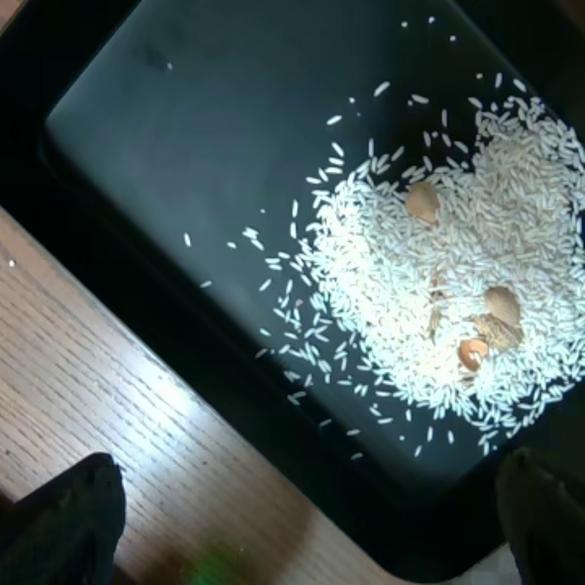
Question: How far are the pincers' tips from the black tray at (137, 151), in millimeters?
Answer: Roughly 178mm.

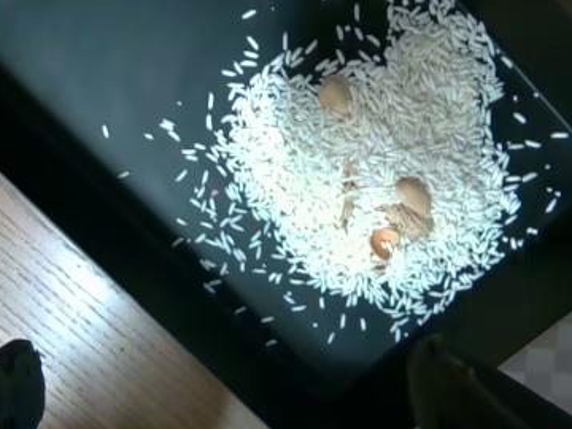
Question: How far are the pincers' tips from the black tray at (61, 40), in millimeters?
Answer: Roughly 178mm.

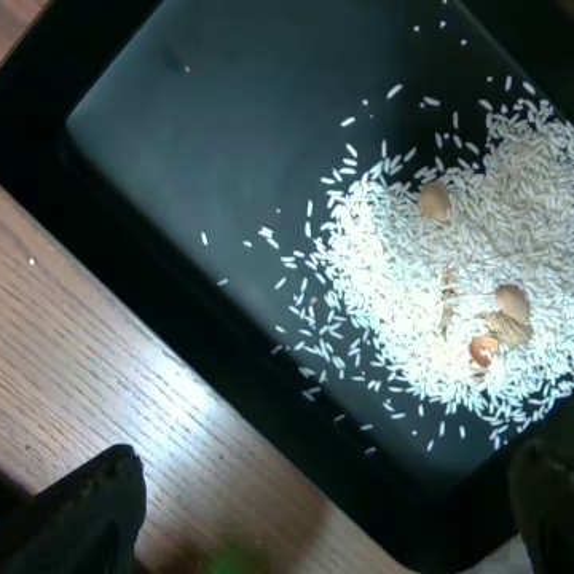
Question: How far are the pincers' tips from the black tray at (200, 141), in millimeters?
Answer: Roughly 171mm.

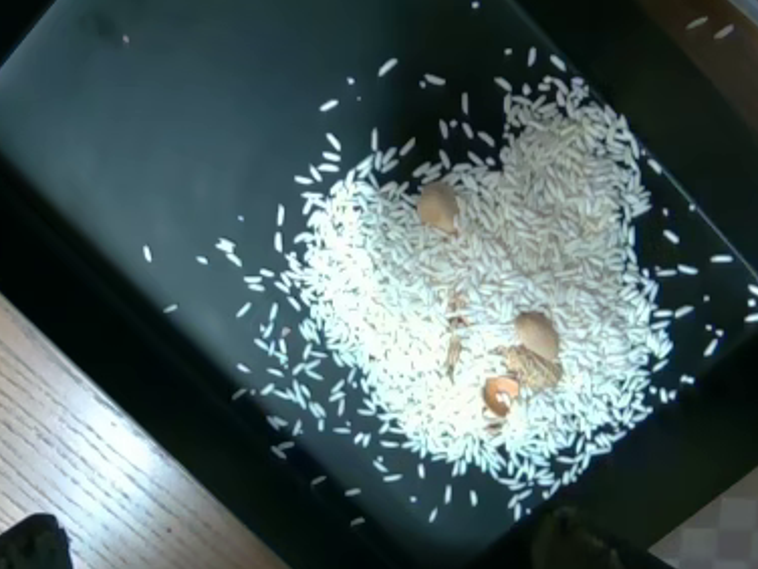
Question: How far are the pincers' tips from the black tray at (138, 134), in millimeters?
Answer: Roughly 171mm.

